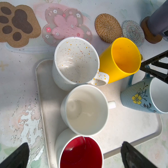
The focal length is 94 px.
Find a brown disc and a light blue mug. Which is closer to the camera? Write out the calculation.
Brown disc: at (150, 36), depth ≈ 37.7 cm
Light blue mug: at (147, 97), depth ≈ 20.4 cm
Compare the depths: 20.4 < 37.7
Closer to the camera: light blue mug
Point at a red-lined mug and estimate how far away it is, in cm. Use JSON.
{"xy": [80, 152], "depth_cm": 23.7}
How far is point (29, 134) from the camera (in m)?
0.22
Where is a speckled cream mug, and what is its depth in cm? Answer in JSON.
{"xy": [76, 62], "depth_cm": 25.8}
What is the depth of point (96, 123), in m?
0.18
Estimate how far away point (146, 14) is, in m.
0.41
